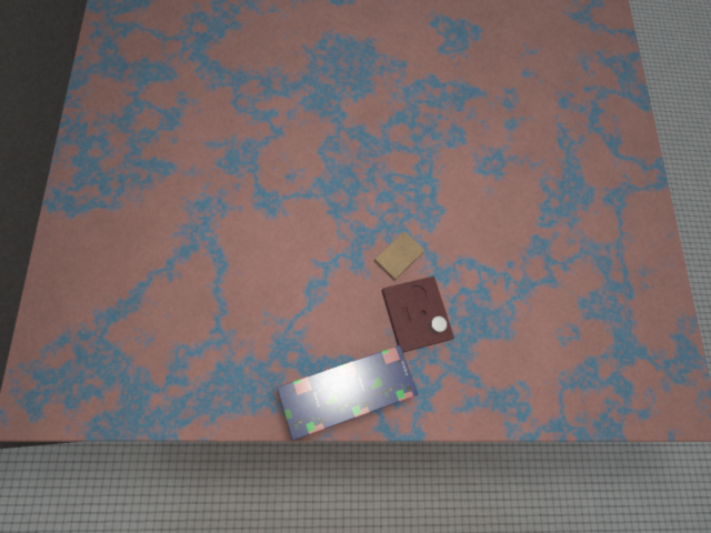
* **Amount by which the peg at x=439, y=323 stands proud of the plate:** 0.021 metres
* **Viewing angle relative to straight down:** 19 degrees
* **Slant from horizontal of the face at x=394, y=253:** 0 degrees
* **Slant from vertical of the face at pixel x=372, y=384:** 90 degrees
